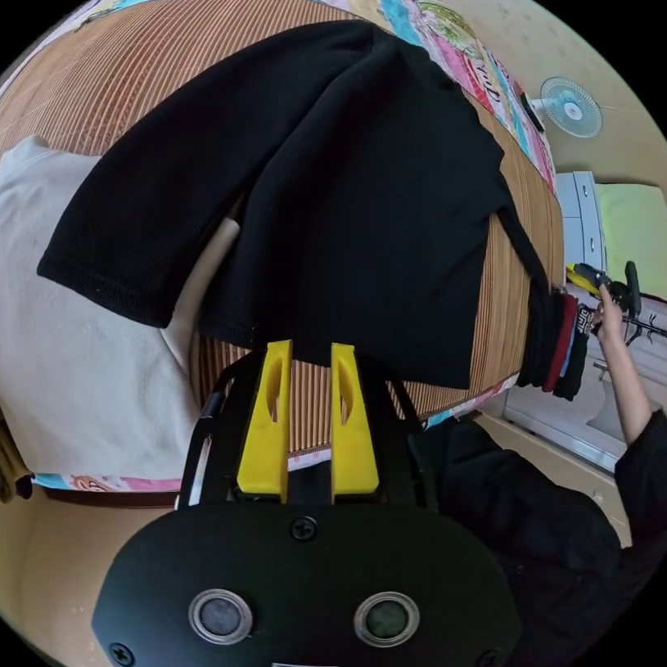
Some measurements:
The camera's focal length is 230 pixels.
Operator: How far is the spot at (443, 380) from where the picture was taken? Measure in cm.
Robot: About 34.4 cm.
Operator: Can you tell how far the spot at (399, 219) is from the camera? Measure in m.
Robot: About 0.247 m.
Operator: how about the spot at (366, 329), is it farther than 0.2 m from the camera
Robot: Yes.
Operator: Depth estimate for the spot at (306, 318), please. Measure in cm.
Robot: About 21.4 cm.
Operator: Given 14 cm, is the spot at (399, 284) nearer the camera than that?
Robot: No.
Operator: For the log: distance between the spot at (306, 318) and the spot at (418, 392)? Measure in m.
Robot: About 0.217 m.
